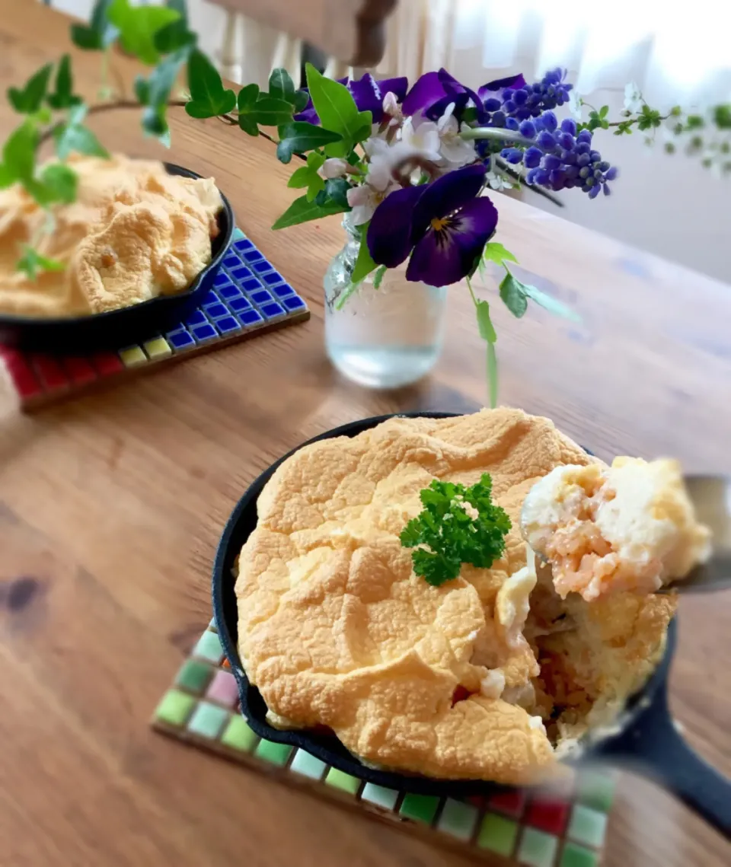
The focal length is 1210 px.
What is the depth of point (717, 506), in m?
0.398
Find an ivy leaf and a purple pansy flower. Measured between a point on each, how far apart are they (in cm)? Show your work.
Ivy leaf: at (336, 111), depth ≈ 47.1 cm
Purple pansy flower: at (435, 227), depth ≈ 46.8 cm
Offset in the image plane ≈ 6.0 cm
Depth offset = 47.1 − 46.8 = 0.3 cm
Straight-line distance = √(offset in the image plane² + depth offset²) = √(6.0² + 0.3²) = 6.0 cm
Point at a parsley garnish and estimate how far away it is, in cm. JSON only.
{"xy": [455, 530], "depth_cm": 45.8}
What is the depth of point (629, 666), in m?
0.449
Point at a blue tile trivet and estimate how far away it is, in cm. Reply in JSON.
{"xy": [200, 330], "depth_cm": 63.2}
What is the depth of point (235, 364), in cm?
62.7
